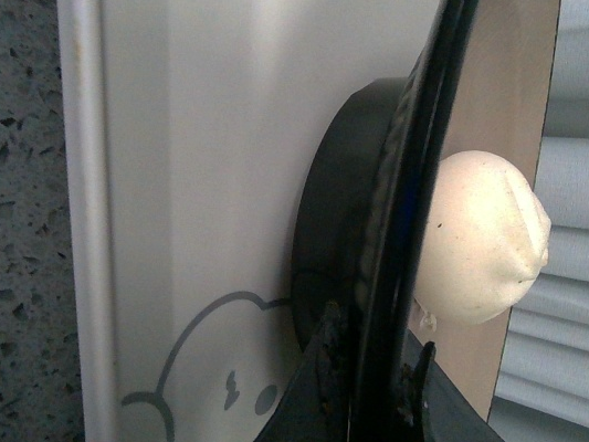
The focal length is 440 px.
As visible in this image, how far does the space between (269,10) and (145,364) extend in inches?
3.41

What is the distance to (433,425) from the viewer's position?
0.204ft

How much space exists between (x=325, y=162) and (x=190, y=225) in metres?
0.048

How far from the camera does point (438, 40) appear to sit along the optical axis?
0.203 feet

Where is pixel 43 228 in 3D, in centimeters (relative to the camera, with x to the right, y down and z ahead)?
(-4.3, 0.1, 7.7)

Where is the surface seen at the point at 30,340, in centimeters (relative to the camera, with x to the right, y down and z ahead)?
(-4.6, 2.1, 7.8)

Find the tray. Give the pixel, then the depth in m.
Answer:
[178,166], 0.092 m

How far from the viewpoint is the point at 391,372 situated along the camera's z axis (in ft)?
0.220

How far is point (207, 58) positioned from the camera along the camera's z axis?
3.71 inches

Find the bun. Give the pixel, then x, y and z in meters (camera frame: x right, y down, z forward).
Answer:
(482, 238), at (0.056, 0.005, 0.130)

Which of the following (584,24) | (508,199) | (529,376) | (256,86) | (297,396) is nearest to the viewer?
(297,396)

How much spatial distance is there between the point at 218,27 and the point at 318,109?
44 millimetres

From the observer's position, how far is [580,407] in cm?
30.8

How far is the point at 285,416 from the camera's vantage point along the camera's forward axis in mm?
66

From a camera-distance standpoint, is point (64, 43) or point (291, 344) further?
point (291, 344)

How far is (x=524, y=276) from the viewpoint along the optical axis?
0.133 meters

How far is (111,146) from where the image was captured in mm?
78

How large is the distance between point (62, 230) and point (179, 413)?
0.165ft
